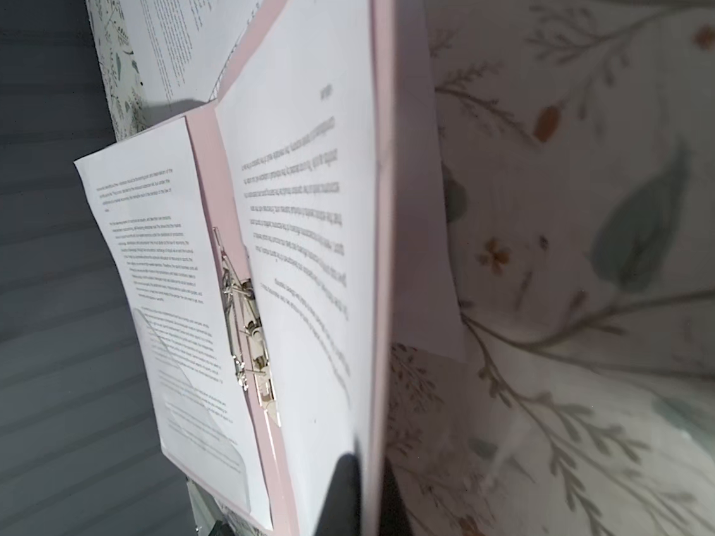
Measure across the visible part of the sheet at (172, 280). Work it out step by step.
Physical size ≈ 25.6 cm
Opposite edges: (129, 138), (241, 509)
Size in pixels = sqrt((241 - 129)^2 + (509 - 138)^2) = 388 px
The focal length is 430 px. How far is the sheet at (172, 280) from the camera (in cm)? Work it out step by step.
Distance = focal length * physical size / size in pixels = 430 * 25.6 / 388 = 28.4 cm
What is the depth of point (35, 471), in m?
0.57
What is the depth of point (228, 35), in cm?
22.9
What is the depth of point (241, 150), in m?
0.22
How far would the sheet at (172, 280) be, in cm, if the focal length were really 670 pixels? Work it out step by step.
Distance = focal length * physical size / size in pixels = 670 * 25.6 / 388 = 44.2 cm
